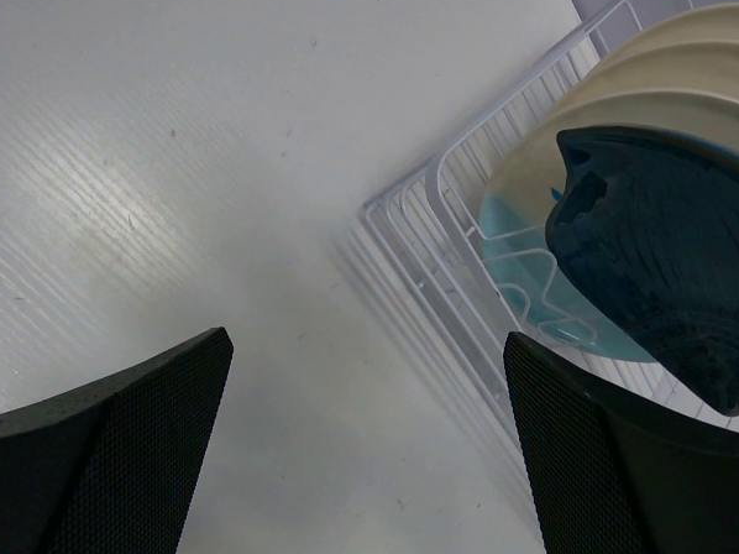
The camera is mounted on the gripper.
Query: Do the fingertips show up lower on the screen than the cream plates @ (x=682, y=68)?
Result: yes
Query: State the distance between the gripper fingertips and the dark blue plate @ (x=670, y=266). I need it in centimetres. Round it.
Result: 18
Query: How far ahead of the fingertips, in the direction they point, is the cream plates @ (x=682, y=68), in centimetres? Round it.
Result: 20
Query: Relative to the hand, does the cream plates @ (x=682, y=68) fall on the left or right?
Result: right
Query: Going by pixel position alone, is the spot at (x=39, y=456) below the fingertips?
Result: yes
